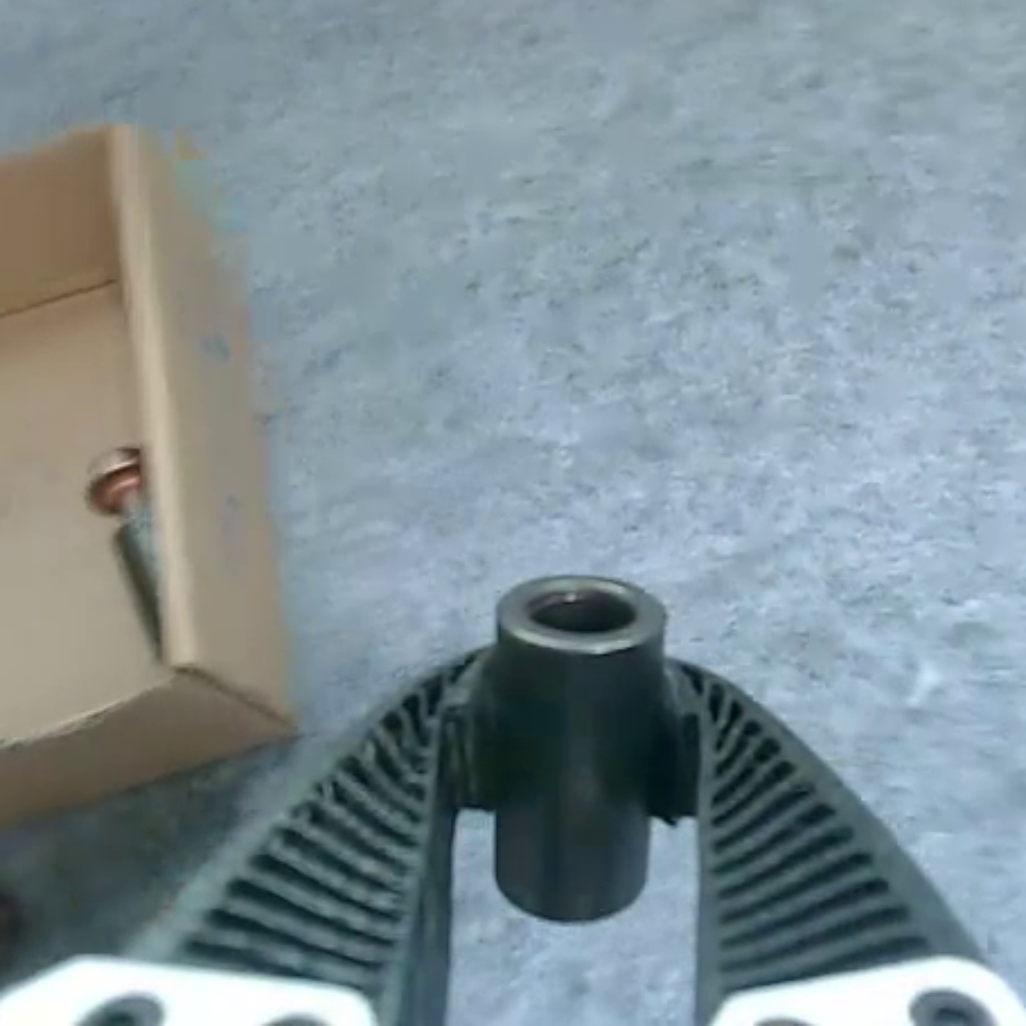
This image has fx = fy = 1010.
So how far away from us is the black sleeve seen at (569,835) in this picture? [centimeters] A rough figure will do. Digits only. 11
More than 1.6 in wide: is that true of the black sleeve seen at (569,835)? no
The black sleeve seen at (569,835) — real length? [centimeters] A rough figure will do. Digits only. 4
